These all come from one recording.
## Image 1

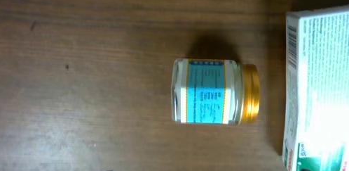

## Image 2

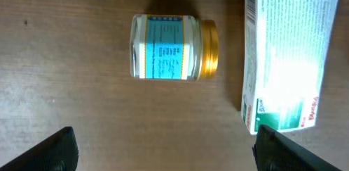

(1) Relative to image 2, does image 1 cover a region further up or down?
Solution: Up
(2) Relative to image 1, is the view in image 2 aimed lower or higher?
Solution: Lower
